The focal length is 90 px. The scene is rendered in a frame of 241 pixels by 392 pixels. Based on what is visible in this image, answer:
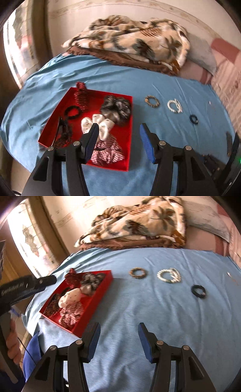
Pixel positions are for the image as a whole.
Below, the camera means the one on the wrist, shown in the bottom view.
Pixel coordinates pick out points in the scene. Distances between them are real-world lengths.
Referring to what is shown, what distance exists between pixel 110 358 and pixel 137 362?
0.176 ft

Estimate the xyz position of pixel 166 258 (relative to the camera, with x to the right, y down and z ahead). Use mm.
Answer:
(209, -184, 337)

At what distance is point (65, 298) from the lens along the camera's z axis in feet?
0.72

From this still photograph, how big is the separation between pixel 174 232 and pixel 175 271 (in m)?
0.32

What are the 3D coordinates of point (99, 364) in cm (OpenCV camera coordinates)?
(-4.0, 12.8, 15.1)

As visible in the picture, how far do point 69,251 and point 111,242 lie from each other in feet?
2.93

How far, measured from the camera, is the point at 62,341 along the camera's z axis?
202 mm

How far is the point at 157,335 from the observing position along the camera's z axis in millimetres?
163

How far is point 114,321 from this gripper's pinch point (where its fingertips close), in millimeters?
85

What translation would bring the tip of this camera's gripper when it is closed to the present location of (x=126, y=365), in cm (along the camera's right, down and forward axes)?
(1.3, 8.3, 0.9)

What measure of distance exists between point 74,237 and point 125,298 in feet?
3.96

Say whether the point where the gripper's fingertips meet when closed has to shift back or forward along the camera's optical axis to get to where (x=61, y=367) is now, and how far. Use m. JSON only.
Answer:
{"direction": "back", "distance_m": 0.076}

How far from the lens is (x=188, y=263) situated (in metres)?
0.28

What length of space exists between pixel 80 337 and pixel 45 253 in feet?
3.95

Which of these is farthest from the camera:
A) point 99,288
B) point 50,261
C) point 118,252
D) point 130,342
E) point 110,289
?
point 50,261

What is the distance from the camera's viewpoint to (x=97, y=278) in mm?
268

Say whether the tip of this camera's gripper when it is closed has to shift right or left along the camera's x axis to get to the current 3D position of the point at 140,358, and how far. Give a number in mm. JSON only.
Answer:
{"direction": "right", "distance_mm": 39}

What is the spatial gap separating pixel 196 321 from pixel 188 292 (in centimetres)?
9.2

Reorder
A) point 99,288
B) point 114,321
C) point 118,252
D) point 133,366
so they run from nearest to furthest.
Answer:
point 133,366 < point 114,321 < point 99,288 < point 118,252

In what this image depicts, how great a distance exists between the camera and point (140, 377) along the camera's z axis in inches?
4.57

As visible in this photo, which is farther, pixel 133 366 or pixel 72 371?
pixel 133 366

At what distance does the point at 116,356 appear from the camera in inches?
6.10

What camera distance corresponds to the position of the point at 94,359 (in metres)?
0.16

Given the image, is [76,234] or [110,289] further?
[76,234]

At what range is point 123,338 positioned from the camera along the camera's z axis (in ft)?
0.59

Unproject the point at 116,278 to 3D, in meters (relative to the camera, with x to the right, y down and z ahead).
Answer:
(-0.007, -0.077, 0.326)

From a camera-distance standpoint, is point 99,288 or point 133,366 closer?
point 133,366
